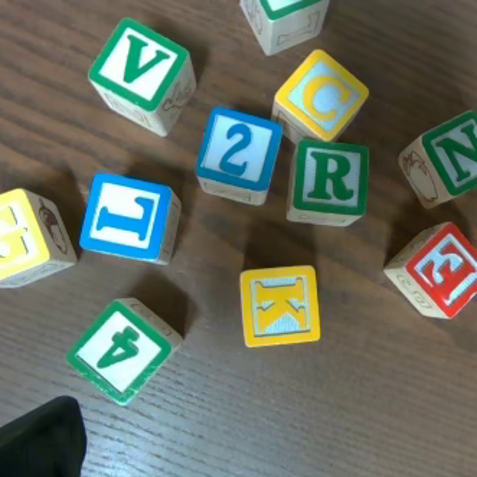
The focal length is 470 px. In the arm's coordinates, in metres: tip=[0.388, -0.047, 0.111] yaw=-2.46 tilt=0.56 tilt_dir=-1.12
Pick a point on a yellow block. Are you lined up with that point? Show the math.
Yellow block: pixel (280, 314)
Where the gripper would land: (262, 357)
Error right in the picture ≈ 0.005 m
Error up in the picture ≈ 0.020 m
Picture right, in the arm's axes = (cos(yaw), sin(yaw)) = (cos(-2.46), sin(-2.46)) = (-0.777, -0.630)
Picture up, in the arm's axes = (-sin(yaw), cos(yaw)) = (0.630, -0.777)
Move = error right × picture right + error up × picture up = 0.005 × (-0.777, -0.630) + 0.020 × (0.630, -0.777) = (0.009, -0.019) m
New position = tip + move = (0.388, -0.047) + (0.009, -0.019) = (0.397, -0.066) m
Length of the move = √(0.009² + (-0.019)²) = 0.021 m
Lined up (within 0.02 m)? 0.021 ≥ 0.02, so no
